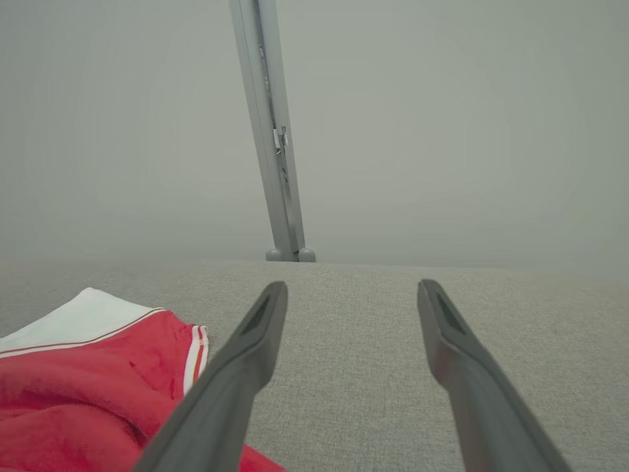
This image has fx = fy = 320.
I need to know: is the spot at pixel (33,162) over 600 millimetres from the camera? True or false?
true
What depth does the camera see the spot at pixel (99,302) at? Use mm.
372 millimetres
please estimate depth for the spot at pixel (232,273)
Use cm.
43.2 centimetres
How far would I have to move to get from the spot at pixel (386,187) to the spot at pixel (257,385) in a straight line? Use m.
0.599 metres
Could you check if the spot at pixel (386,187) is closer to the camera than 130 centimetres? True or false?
true
